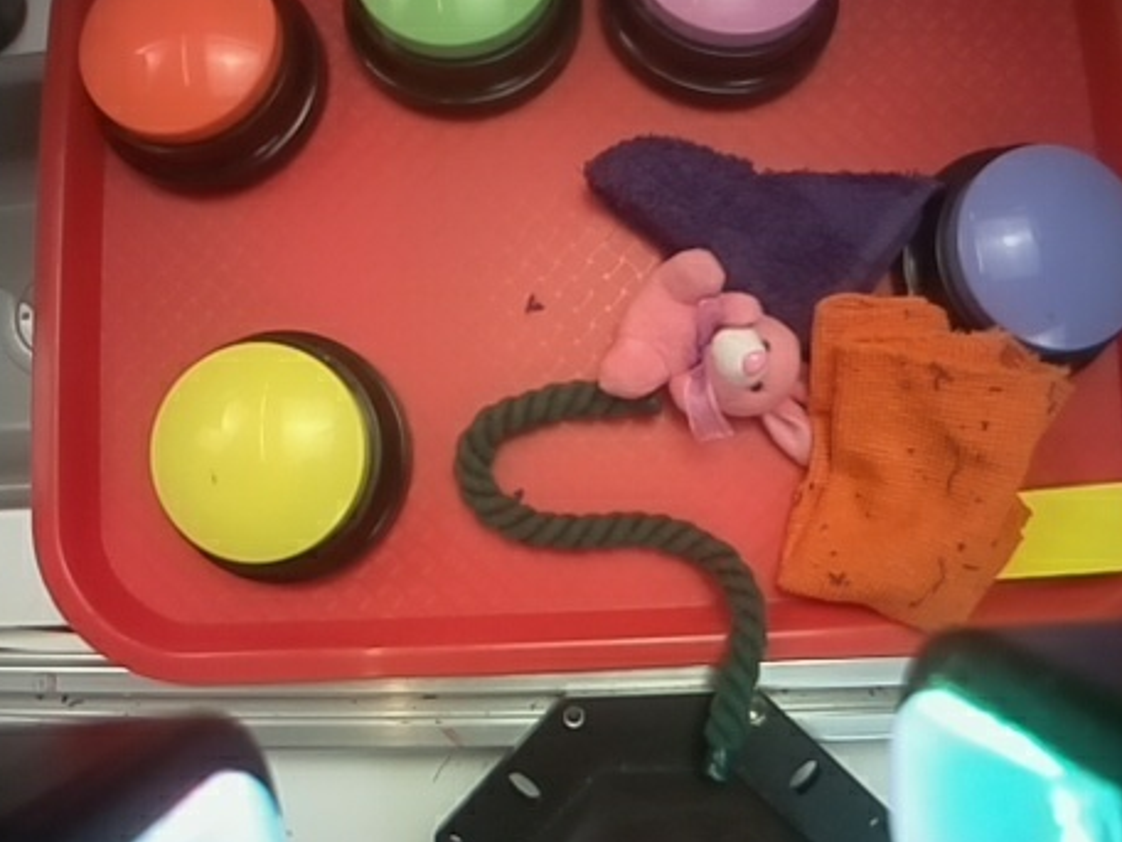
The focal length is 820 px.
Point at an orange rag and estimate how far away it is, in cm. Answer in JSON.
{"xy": [931, 412], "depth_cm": 25.5}
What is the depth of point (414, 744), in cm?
30.2
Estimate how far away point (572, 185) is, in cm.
30.6
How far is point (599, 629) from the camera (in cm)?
29.2
